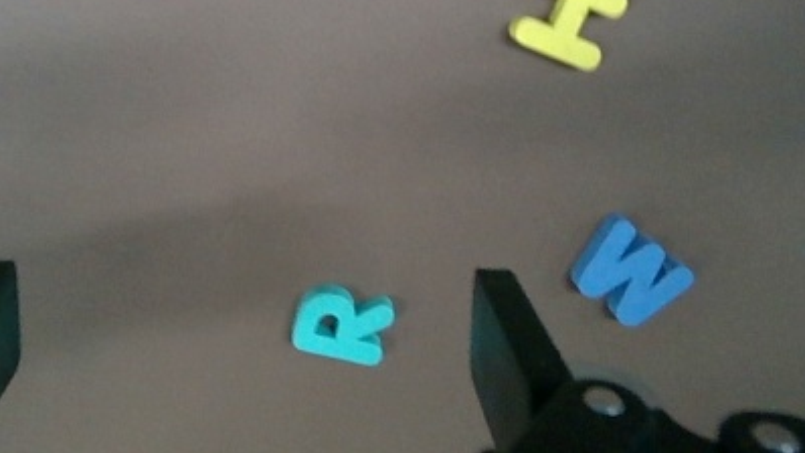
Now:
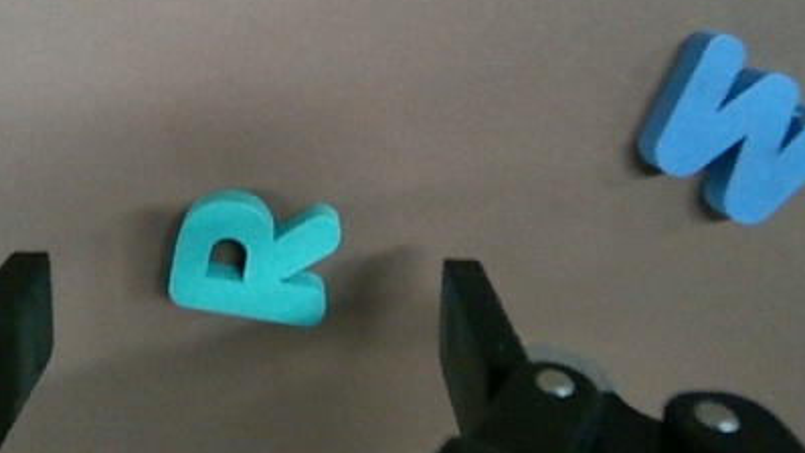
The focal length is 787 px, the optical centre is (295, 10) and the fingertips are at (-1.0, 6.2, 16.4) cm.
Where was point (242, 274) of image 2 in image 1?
[335, 334]
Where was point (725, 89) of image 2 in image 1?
[623, 250]
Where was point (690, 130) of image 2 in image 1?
[601, 270]
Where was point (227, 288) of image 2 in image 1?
[326, 341]
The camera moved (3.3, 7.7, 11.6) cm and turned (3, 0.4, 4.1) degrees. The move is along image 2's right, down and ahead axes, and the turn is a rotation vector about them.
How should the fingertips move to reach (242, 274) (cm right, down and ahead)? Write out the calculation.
Match in image 1: (335, 334)
Lens distortion: small
Without the rotation = (335, 334) rotated by (-3, -0.4, -4.1) degrees = (355, 379)
Parallax in x = 355 - 242 = 113 px
Pixels from centre = 355 - 295 = 60 px
Depth = (focal length × move right - pixels from centre × move ahead) / parallax = (787 × 3.3 - 60 × 11.6) / 113 = (2597.1 - 696) / 113 = 1901.1 / 113 = 16.8 cm
Right of the camera = (x - centre x) × depth / focal length = (242 - 295) × 16.8 / 787 = -1.1 cm
Down from the camera = (y - centre y) × depth / focal length = (274 - 10) × 16.8 / 787 = 5.6 cm
Offset = (right, down, depth) - fingertips = (-1.1, 5.6, 16.8) - (-1.0, 6.2, 16.4) = (-0.1, -0.6, 0.4) cm
If I closed now, would that point be between the fingertips? yes
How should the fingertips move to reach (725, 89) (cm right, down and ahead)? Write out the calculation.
Match in image 1: (623, 250)
Lens distortion: small
Without the rotation = (623, 250) rotated by (-3, -0.4, -4.1) degrees = (640, 271)
Parallax in y = 271 - 89 = 182 px
Pixels from centre = 271 - 10 = 261 px
Depth = (focal length × move down - pixels from centre × move ahead) / parallax = (787 × 7.7 - 261 × 11.6) / 182 = (6059.9 - 3027.6) / 182 = 3032.3 / 182 = 16.7 cm
Right of the camera = (x - centre x) × depth / focal length = (725 - 295) × 16.7 / 787 = 9.1 cm
Down from the camera = (y - centre y) × depth / focal length = (89 - 10) × 16.7 / 787 = 1.7 cm
Offset = (right, down, depth) - fingertips = (9.1, 1.7, 16.7) - (-1.0, 6.2, 16.4) = (10.1, -4.5, 0.3) cm
If I closed now, would that point be between the fingertips? no
